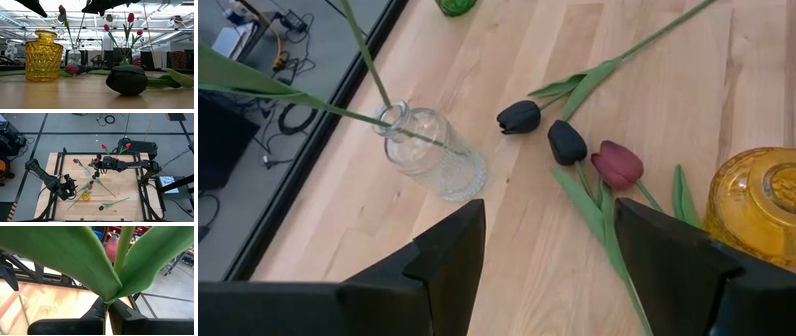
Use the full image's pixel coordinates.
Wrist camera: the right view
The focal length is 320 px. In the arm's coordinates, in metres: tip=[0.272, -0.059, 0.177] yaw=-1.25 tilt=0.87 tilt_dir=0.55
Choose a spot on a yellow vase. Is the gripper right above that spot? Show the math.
Yellow vase: at (772, 202)
Spot straight below the gripper: (591, 285)
Gap right in the image ≈ 0.114 m
Gap up in the image ≈ 0.030 m
Image right, in the arm's axes = (cos(yaw), sin(yaw)) = (cos(-1.25), sin(-1.25)) = (0.315, -0.949)
Image up, in the arm's axes = (-sin(yaw), cos(yaw)) = (0.949, 0.315)
Move = gap right × image right + gap up × image up = 0.114 × (0.315, -0.949) + 0.030 × (0.949, 0.315) = (0.064, -0.099) m
Goal = tip + move = (0.272, -0.059) + (0.064, -0.099) = (0.336, -0.158) m
Length of the move = √(0.064² + (-0.099)²) = 0.118 m
Lined up (within 0.02 m)? 0.118 ≥ 0.02, so no
